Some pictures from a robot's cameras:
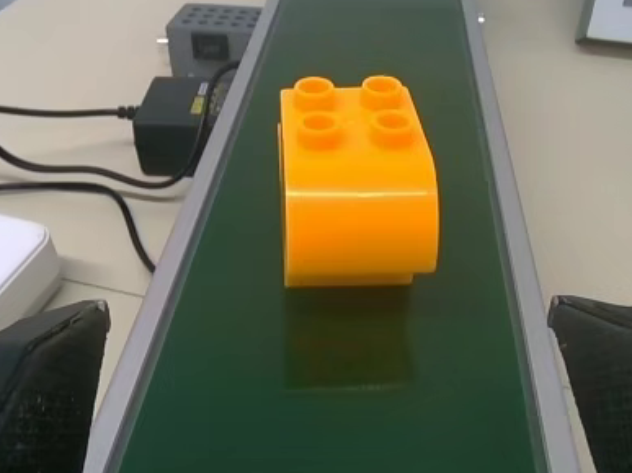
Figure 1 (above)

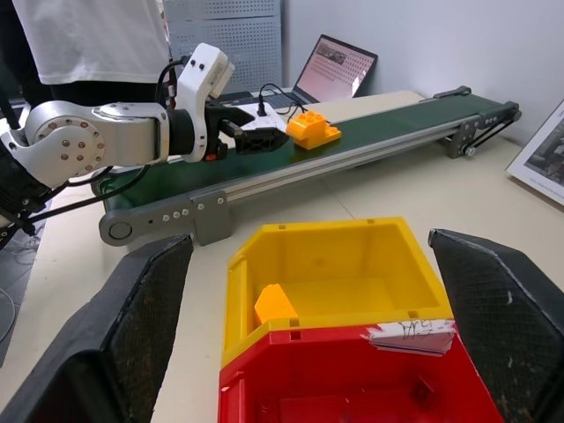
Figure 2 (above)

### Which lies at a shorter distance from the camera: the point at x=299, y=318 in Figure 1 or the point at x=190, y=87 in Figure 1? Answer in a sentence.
The point at x=299, y=318 in Figure 1 is the nearer one.

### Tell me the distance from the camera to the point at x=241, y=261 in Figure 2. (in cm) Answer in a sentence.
It's about 33.4 cm away.

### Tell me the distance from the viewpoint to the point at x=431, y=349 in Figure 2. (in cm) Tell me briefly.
24.1 cm or so.

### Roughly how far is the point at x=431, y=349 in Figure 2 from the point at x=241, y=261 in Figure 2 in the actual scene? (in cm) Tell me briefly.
~17.7 cm

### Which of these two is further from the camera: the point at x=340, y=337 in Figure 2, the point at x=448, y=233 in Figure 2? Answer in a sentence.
It's the point at x=340, y=337 in Figure 2.

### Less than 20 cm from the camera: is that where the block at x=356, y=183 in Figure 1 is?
yes

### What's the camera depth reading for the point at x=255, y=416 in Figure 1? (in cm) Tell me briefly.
Around 12.7 cm.

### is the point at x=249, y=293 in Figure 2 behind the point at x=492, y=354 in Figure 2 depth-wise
yes

